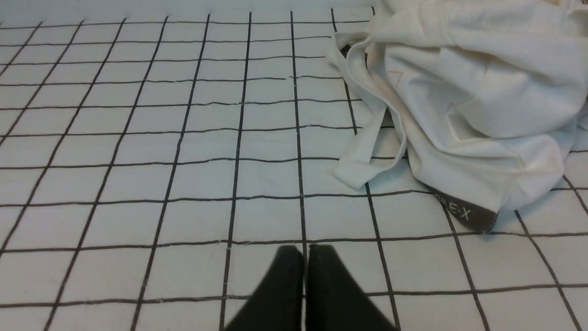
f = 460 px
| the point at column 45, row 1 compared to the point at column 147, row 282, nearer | The point at column 147, row 282. |
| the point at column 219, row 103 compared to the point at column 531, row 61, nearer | The point at column 531, row 61. |
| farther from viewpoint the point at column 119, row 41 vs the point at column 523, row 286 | The point at column 119, row 41. |
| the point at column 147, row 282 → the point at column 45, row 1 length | 40.0 cm. |
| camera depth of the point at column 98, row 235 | 29.9 cm. |
